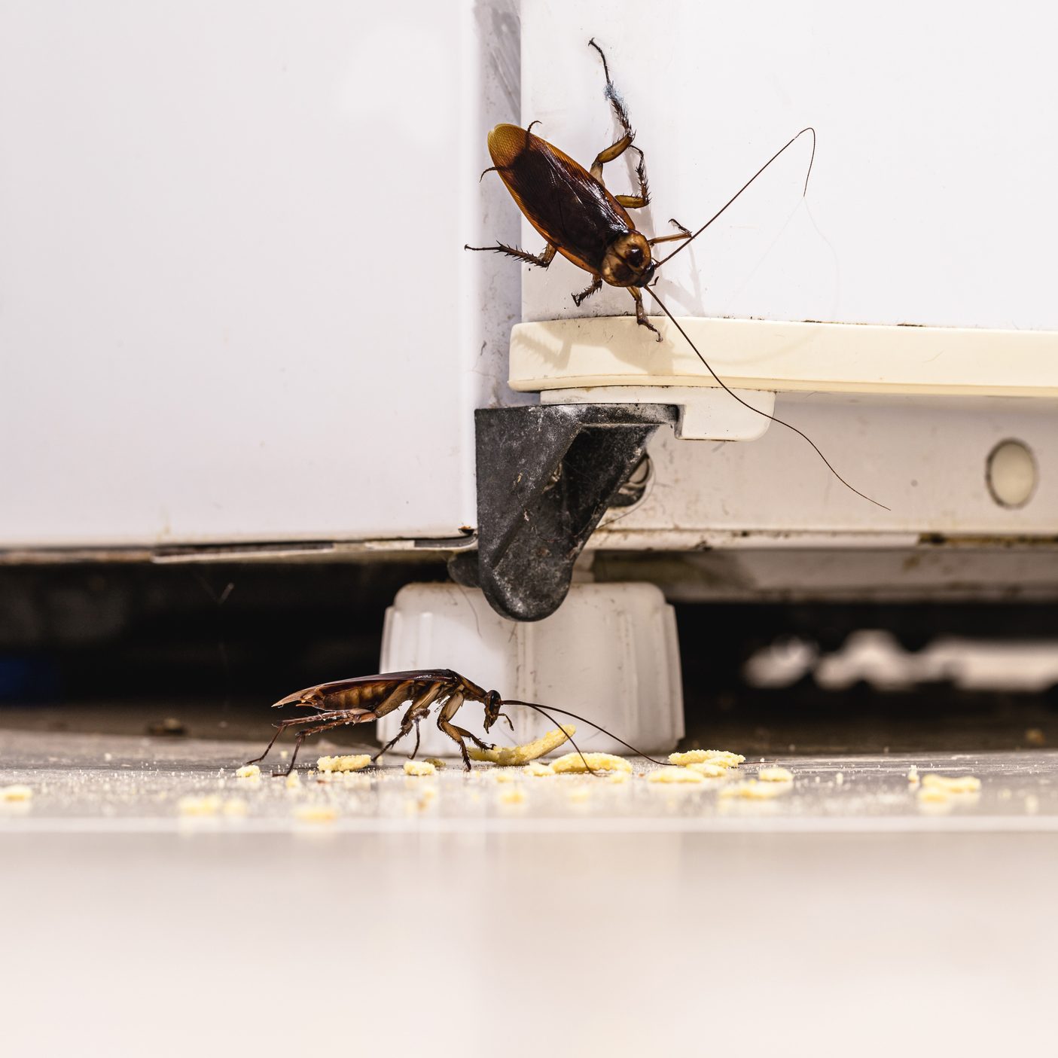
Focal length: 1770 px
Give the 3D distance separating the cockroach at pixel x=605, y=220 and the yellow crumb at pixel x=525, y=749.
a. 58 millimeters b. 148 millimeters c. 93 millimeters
c
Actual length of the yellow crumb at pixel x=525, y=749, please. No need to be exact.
19 millimeters
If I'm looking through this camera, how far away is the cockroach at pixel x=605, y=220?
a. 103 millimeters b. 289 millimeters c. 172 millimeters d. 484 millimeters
b
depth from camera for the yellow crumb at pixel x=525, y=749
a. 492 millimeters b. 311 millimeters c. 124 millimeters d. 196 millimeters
b
